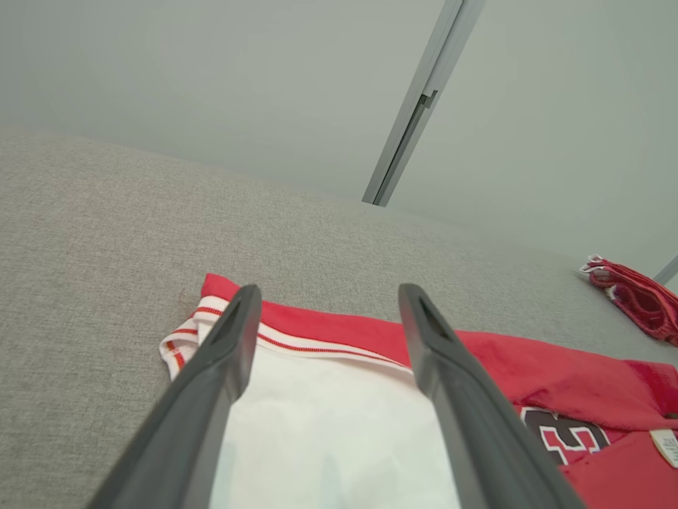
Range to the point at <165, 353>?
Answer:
18.2 centimeters
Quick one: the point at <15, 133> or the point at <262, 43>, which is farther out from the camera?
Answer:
the point at <262, 43>
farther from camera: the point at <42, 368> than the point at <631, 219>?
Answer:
no
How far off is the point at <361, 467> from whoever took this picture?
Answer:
16.0 centimeters
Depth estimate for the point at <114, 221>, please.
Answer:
25.6 centimeters
